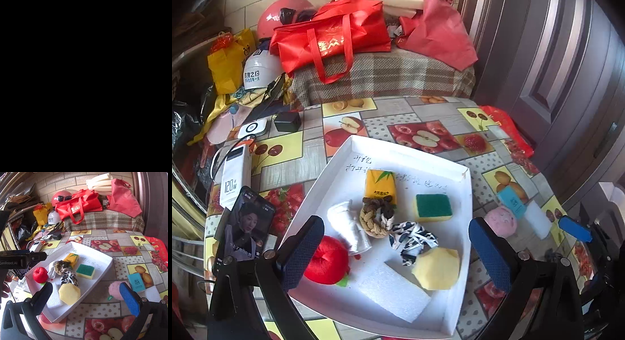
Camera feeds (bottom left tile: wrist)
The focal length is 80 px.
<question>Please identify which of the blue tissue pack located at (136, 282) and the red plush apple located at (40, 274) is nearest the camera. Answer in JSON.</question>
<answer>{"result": "blue tissue pack"}</answer>
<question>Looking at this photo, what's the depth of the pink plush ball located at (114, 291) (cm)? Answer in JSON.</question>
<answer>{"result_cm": 19.8}</answer>
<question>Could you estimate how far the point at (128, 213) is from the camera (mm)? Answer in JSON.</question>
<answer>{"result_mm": 490}</answer>
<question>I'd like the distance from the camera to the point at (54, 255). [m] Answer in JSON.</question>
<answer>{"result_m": 0.382}</answer>
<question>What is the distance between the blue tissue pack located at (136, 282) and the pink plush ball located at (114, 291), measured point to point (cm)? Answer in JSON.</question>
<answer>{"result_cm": 8.8}</answer>
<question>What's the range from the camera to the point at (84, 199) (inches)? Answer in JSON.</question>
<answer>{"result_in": 20.4}</answer>
